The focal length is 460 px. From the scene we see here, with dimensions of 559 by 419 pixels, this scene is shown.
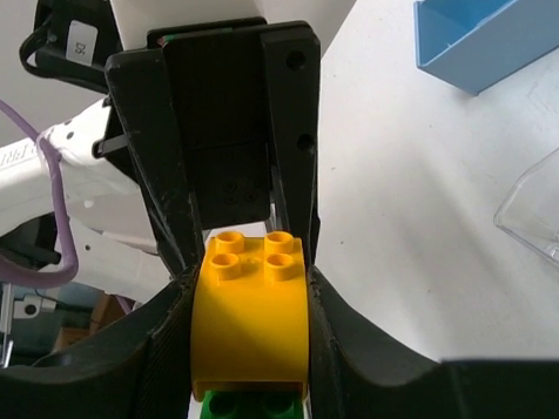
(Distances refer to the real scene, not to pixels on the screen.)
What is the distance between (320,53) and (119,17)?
0.08m

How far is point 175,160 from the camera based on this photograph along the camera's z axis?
18.1 centimetres

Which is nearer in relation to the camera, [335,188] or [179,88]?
[179,88]

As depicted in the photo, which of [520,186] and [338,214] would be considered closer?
[520,186]

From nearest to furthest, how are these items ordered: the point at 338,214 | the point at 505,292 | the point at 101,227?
the point at 505,292
the point at 338,214
the point at 101,227

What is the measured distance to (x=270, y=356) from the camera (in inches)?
4.62

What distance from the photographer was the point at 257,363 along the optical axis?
11.7cm

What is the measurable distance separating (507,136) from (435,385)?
1.358 ft

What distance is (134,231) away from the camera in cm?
99.9

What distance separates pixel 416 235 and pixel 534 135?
14.3 centimetres

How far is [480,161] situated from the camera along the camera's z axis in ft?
1.37

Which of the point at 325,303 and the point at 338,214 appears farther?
the point at 338,214

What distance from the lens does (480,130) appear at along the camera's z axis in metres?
0.43

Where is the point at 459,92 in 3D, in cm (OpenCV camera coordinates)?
(17.9, -11.7, 46.1)

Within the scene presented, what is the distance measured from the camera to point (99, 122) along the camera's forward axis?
333 mm

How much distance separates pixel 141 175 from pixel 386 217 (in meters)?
0.37

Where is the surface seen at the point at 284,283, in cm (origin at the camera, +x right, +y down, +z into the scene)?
(0.1, 2.1, 12.8)

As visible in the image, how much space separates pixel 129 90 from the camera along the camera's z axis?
0.17 metres

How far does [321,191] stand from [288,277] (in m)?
0.53

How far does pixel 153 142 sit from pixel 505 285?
0.31 meters

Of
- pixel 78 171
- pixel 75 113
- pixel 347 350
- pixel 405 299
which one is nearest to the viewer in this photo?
pixel 347 350

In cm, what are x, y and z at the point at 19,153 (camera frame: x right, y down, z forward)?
(-20.8, -4.5, 36.4)

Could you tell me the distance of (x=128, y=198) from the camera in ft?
3.14
